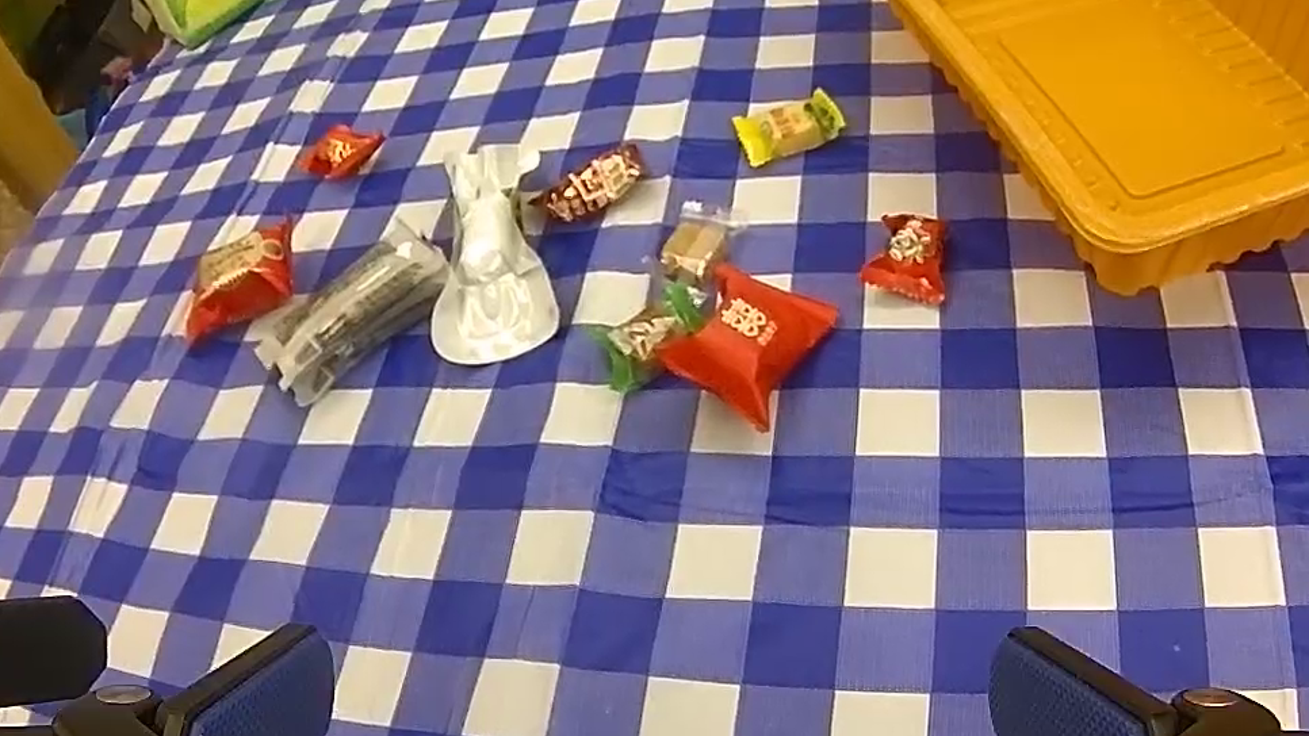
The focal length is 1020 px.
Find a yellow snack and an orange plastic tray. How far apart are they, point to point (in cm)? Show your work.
Yellow snack: pixel (780, 130), depth ≈ 43.0 cm
Orange plastic tray: pixel (1208, 88), depth ≈ 40.7 cm
Gap across the image ≈ 20.4 cm
Depth gap = 43.0 - 40.7 = 2.3 cm
Distance = √(gap across the image² + depth gap²) = √(20.4² + 2.3²) = 20.5 cm
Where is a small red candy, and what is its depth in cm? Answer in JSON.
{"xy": [765, 326], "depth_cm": 35.0}
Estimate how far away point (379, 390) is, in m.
0.405
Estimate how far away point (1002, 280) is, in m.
0.368
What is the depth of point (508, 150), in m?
0.445
